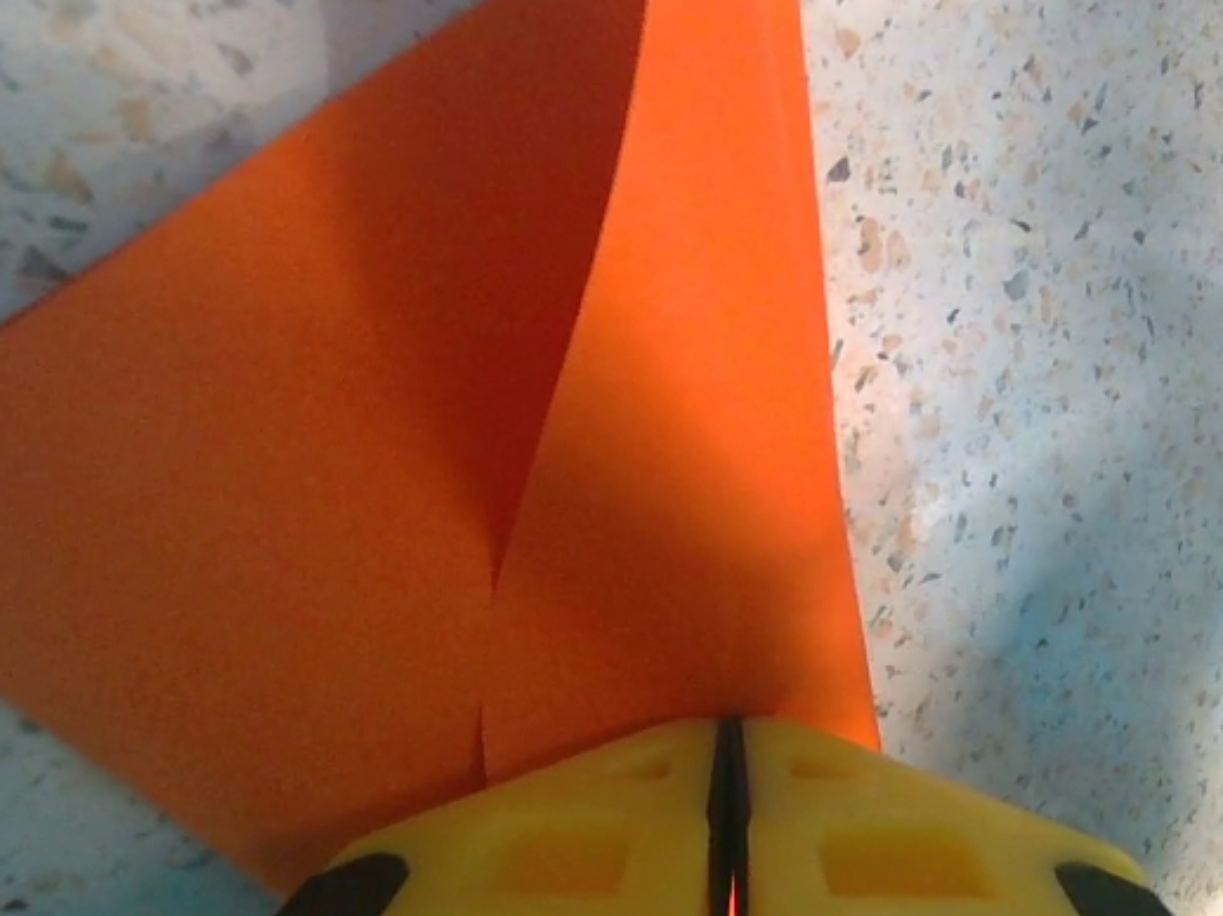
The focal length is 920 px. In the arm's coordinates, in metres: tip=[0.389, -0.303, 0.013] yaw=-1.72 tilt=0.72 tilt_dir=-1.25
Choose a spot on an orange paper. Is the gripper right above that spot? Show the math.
Orange paper: pixel (402, 482)
Going straight down, the gripper lands at: (723, 756)
Offset right in the image ≈ -0.031 m
Offset up in the image ≈ 0.034 m
Image right, in the arm's axes = (cos(yaw), sin(yaw)) = (cos(-1.72), sin(-1.72)) = (-0.149, -0.989)
Image up, in the arm's axes = (-sin(yaw), cos(yaw)) = (0.989, -0.149)
Move = offset right × image right + offset up × image up = -0.031 × (-0.149, -0.989) + 0.034 × (0.989, -0.149) = (0.038, 0.026) m
Target = tip + move = (0.389, -0.303) + (0.038, 0.026) = (0.427, -0.277) m
Length of the move = √(0.038² + 0.026²) = 0.046 m
Lined up (within 0.02 m)? 0.046 ≥ 0.02, so no
